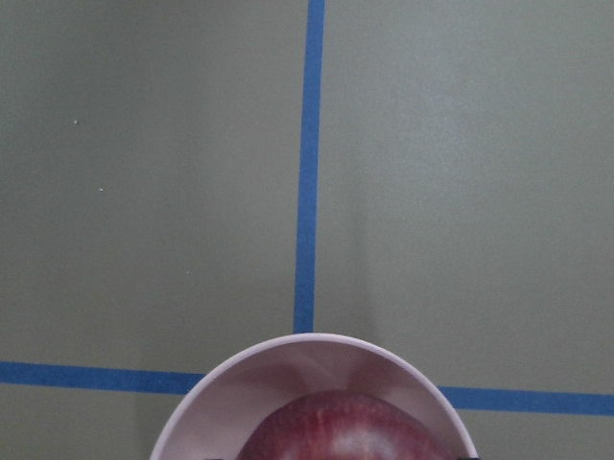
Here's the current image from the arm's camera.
how far is the spot at pixel [159, 270] from the spot at pixel [195, 285] in real life
Report lengths in millimeters. Answer in JSON. Answer: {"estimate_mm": 20}
How far away from the viewer does the spot at pixel [195, 285] sit in millimeters? Answer in JSON. Answer: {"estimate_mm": 224}
Let me know whether the spot at pixel [159, 270] is farther from the camera than 400 millimetres. Answer in JSON. Answer: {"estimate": false}
